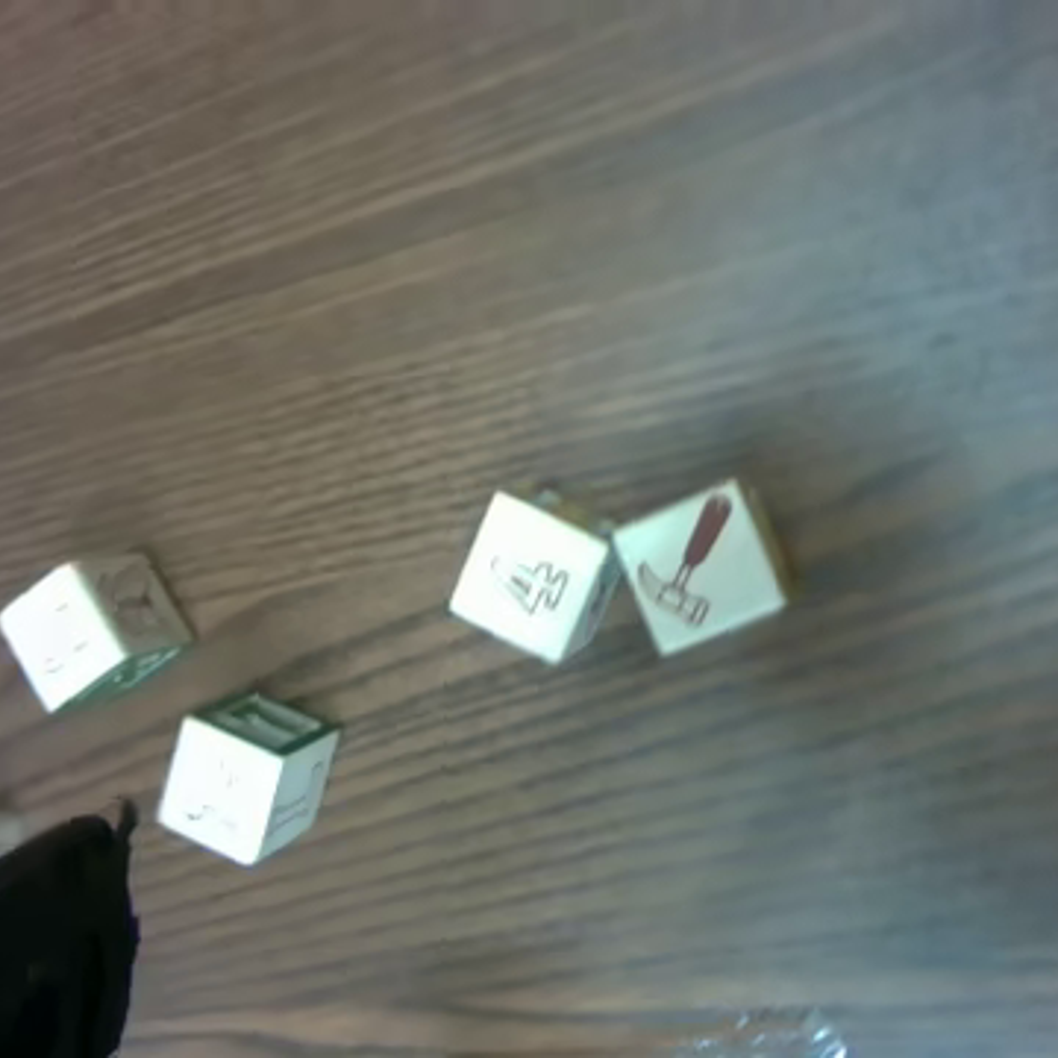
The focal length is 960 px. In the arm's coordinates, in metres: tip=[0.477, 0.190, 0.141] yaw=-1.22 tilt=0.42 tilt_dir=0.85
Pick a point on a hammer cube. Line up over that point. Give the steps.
Hammer cube: at (697, 559)
Where the gripper would land: (751, 632)
Error right in the image ≈ -0.010 m
Error up in the image ≈ 0.021 m
Image right, in the arm's axes = (cos(yaw), sin(yaw)) = (cos(-1.22), sin(-1.22)) = (0.344, -0.939)
Image up, in the arm's axes = (-sin(yaw), cos(yaw)) = (0.939, 0.344)
Move = error right · image right + error up · image up = -0.010 · (0.344, -0.939) + 0.021 · (0.939, 0.344) = (0.016, 0.017) m
Target = tip + move = (0.477, 0.190) + (0.016, 0.017) = (0.493, 0.207) m
Distance to move = √(0.016² + 0.017²) = 0.023 m
Lined up before moving (within 0.02 m)? 0.023 ≥ 0.02, so no
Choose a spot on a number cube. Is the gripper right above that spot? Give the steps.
Number cube: at (539, 574)
Where the gripper would land: (751, 632)
Error right in the image ≈ -0.045 m
Error up in the image ≈ 0.016 m
Image right, in the arm's axes = (cos(yaw), sin(yaw)) = (cos(-1.22), sin(-1.22)) = (0.344, -0.939)
Image up, in the arm's axes = (-sin(yaw), cos(yaw)) = (0.939, 0.344)
Move = error right · image right + error up · image up = -0.045 · (0.344, -0.939) + 0.016 · (0.939, 0.344) = (0.000, 0.048) m
Target = tip + move = (0.477, 0.190) + (0.000, 0.048) = (0.477, 0.238) m
Distance to move = √(0.000² + 0.048²) = 0.048 m
Lined up (within 0.02 m)? 0.048 ≥ 0.02, so no
